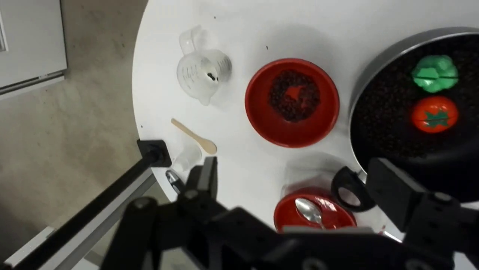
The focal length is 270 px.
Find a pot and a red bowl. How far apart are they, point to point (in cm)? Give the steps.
Pot: pixel (350, 179), depth ~ 43.8 cm
Red bowl: pixel (288, 134), depth ~ 53.5 cm
Gap in the image plane ~ 10.8 cm
Depth gap = 53.5 - 43.8 = 9.7 cm
Distance = sqrt(gap in the image plane**2 + depth gap**2) = sqrt(10.8**2 + 9.7**2) = 14.5 cm
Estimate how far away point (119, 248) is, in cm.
8.5
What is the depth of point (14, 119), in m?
1.957
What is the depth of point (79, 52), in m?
1.504
